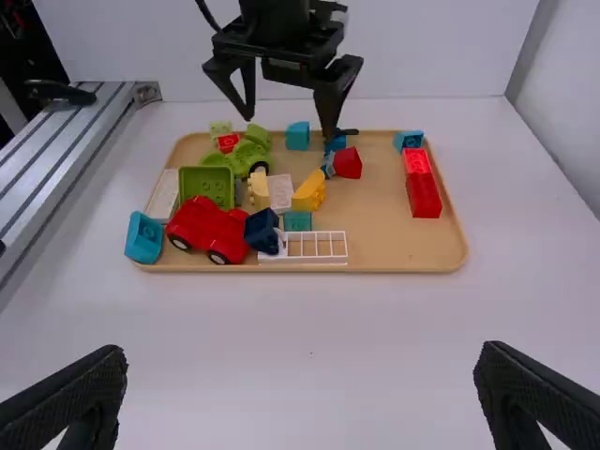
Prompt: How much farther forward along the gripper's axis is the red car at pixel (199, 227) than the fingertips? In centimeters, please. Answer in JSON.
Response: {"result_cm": 28.7}

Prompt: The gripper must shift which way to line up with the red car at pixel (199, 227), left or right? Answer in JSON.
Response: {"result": "left"}

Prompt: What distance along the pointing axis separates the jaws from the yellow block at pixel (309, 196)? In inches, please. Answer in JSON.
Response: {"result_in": 13.3}

